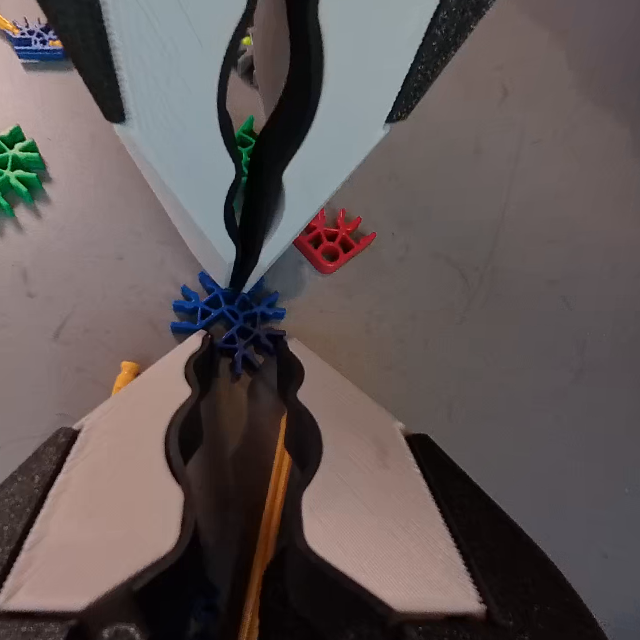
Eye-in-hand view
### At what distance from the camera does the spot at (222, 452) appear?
~0.138 metres.

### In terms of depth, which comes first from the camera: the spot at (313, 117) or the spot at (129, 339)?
The spot at (313, 117).

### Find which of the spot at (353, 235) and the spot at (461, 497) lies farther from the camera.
The spot at (353, 235).

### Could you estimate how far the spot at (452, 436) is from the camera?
~0.160 metres.

